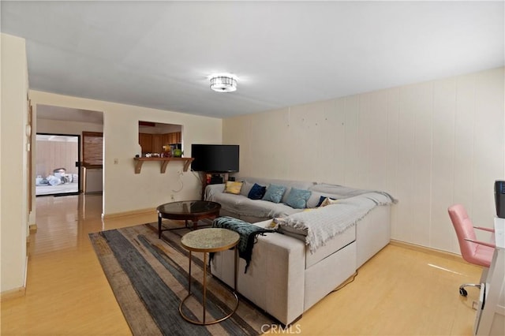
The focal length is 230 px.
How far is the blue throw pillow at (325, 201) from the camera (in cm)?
367.4
